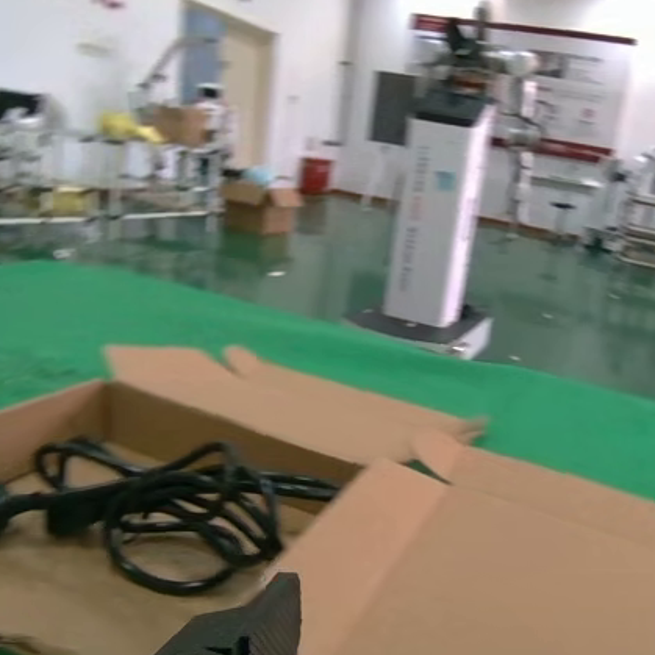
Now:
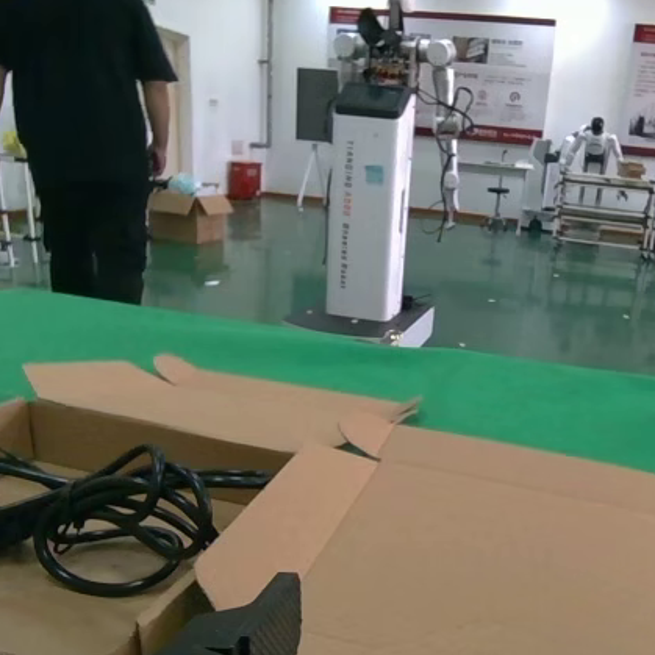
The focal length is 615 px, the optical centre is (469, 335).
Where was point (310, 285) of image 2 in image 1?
[369, 284]
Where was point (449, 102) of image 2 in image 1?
[524, 114]
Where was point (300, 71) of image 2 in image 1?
[379, 74]
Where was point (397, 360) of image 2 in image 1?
[460, 373]
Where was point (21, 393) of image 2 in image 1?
[99, 373]
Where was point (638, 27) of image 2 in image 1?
out of view
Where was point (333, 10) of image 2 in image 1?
[416, 16]
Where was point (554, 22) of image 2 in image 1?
[635, 41]
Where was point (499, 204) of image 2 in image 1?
[562, 219]
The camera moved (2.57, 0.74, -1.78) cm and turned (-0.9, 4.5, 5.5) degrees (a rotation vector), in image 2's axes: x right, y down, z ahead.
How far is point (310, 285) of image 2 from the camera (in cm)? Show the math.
Match in image 1: (369, 284)
Lens distortion: small
With the camera's turn undone = (369, 284) rotated by (0.9, -4.5, -5.5) degrees = (314, 286)
Shift in x = 314 - 310 = 4 px, too small to triangulate
Estimated depth ~ 424.4 cm
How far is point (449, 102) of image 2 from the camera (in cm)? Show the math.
Match in image 1: (524, 114)
Lens distortion: small
With the camera's turn undone = (524, 114) rotated by (0.9, -4.5, -5.5) degrees = (454, 102)
Shift in x = 454 - 449 = 5 px, too small to triangulate
Estimated depth ~ 267.7 cm
